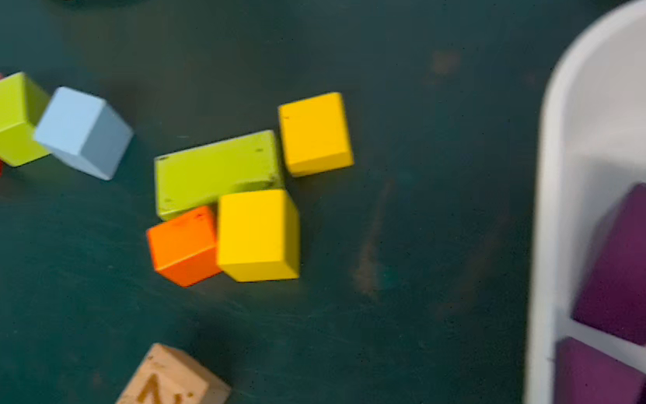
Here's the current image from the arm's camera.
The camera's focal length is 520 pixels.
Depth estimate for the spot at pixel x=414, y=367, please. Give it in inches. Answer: 8.6 inches
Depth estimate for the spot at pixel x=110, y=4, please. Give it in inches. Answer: 12.7 inches
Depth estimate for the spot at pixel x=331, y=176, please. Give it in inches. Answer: 10.1 inches
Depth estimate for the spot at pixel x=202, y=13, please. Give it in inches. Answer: 12.1 inches
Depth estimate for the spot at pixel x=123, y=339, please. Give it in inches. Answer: 9.5 inches
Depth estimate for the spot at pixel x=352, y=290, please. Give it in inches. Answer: 9.3 inches
